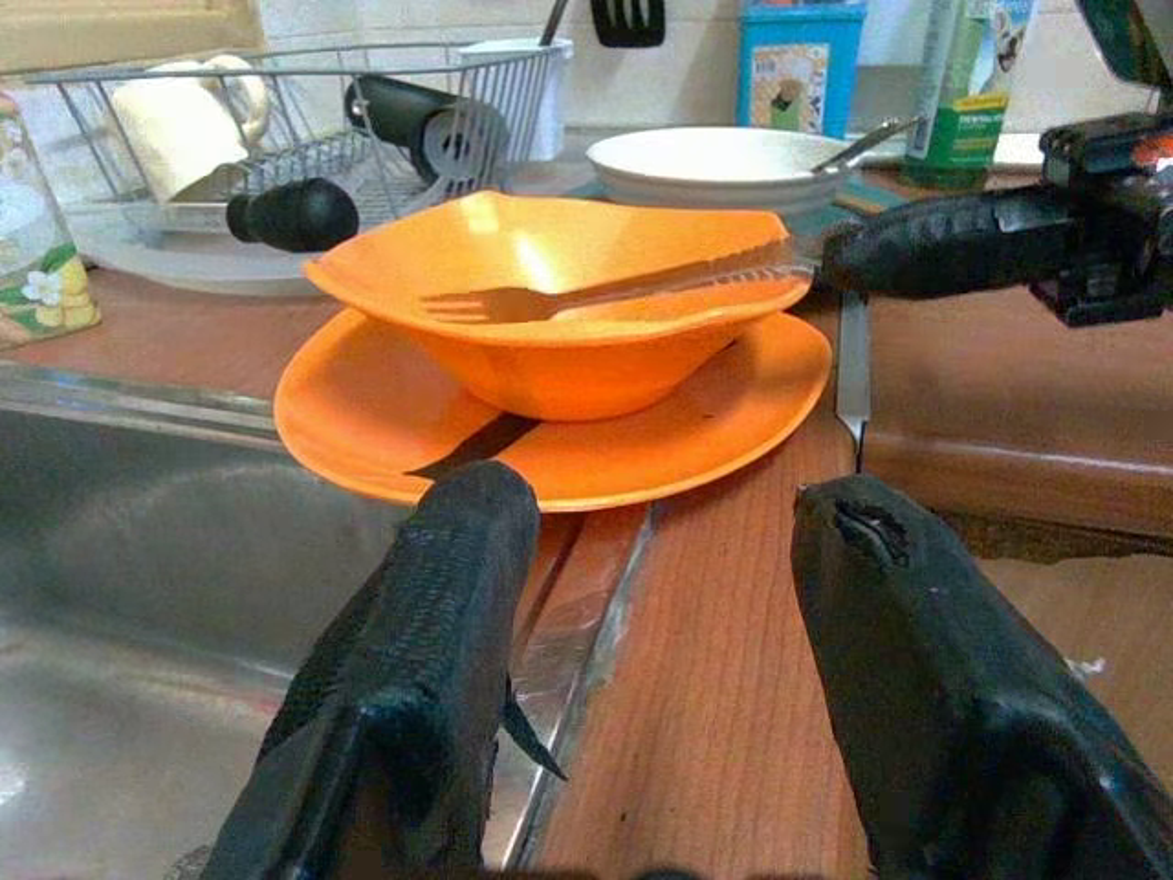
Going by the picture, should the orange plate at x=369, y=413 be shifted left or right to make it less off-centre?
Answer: right
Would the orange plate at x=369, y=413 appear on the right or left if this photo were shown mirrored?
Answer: right
